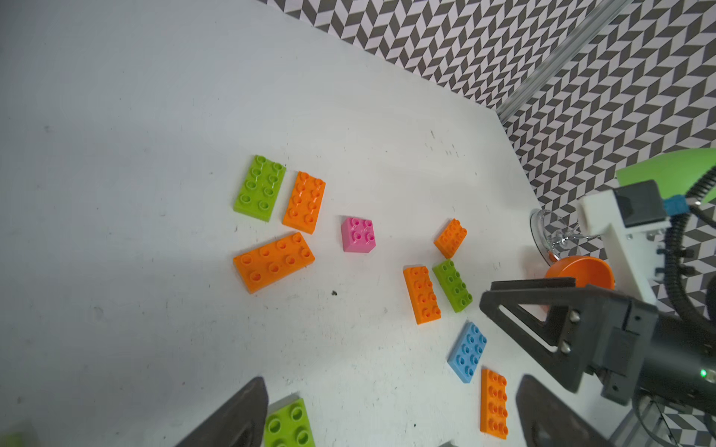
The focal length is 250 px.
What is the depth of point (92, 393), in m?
0.154
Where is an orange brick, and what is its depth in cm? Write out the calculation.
Position in the image: (267, 264)
Edge pixels: (266, 244), (282, 277)
Span in the image = sqrt((282 - 266)^2 + (277 - 244)^2) = 37 px
Actual span ≈ 3.1 cm
Distance from the camera = focal length * actual span / span in the image = 250 * 3.1 / 37 = 20.9 cm
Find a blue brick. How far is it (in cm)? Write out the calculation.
Position in the image: (466, 354)
Edge pixels: (457, 374), (478, 329)
Span in the image = sqrt((478 - 457)^2 + (374 - 329)^2) = 50 px
Actual span ≈ 6.1 cm
Distance from the camera = focal length * actual span / span in the image = 250 * 6.1 / 50 = 30.5 cm
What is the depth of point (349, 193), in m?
0.319
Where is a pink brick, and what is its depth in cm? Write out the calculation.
Position in the image: (356, 228)
Edge pixels: (342, 235), (374, 235)
Span in the image = 374 - 342 = 32 px
Actual span ≈ 3.5 cm
Distance from the camera = focal length * actual span / span in the image = 250 * 3.5 / 32 = 27.3 cm
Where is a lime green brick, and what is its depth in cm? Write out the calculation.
Position in the image: (254, 203)
Edge pixels: (244, 182), (277, 194)
Span in the image = sqrt((277 - 244)^2 + (194 - 182)^2) = 35 px
Actual span ≈ 3.3 cm
Distance from the camera = focal length * actual span / span in the image = 250 * 3.3 / 35 = 23.6 cm
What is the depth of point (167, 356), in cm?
17.7
